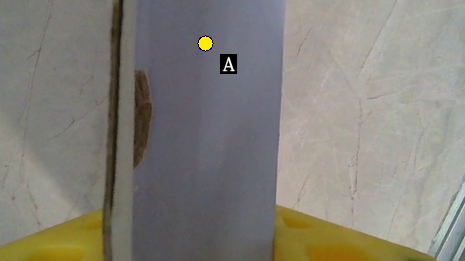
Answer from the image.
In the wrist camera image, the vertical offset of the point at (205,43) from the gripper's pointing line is 5.0 cm up.
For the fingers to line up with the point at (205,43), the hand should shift 0.2 cm right.
